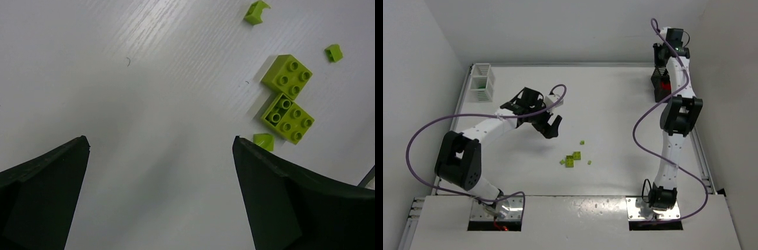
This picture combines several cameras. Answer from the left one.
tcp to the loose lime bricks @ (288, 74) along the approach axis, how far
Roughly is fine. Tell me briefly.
Something like 10 centimetres.
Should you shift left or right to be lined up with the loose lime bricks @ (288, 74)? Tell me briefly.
Right, as far as I can tell.
